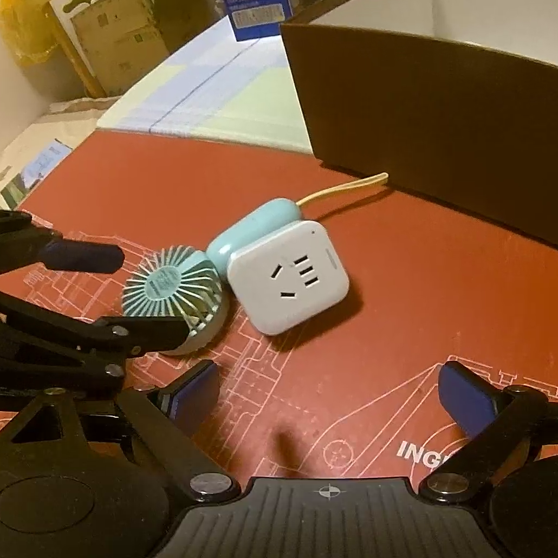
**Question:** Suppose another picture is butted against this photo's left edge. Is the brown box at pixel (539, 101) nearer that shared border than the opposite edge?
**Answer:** no

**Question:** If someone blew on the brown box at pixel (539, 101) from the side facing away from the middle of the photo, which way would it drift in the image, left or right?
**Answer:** left

